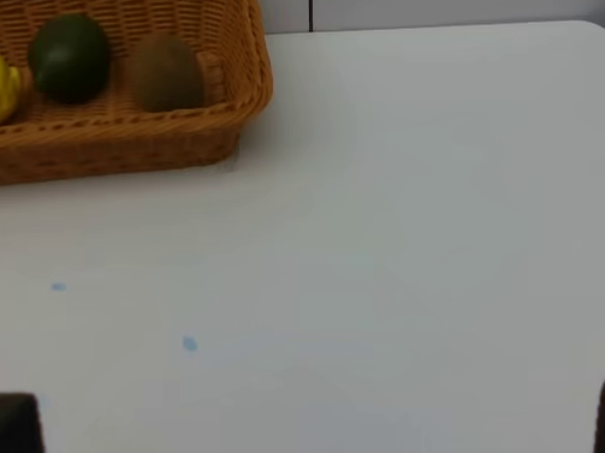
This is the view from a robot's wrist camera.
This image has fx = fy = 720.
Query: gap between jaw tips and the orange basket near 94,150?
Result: roughly 432 mm
